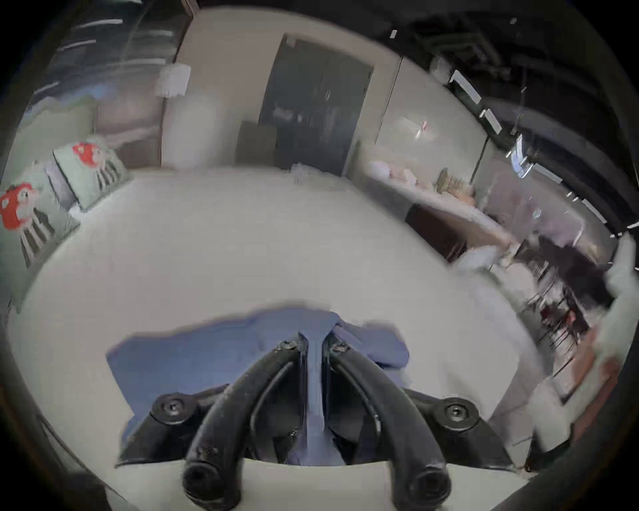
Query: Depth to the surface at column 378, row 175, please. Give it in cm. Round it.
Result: About 246 cm
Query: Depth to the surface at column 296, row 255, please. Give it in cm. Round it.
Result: About 46 cm
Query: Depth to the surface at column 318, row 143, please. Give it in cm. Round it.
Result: About 252 cm
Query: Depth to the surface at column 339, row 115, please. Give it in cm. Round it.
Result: About 231 cm
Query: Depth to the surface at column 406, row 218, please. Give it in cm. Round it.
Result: About 185 cm
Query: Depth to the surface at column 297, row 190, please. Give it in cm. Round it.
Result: About 90 cm
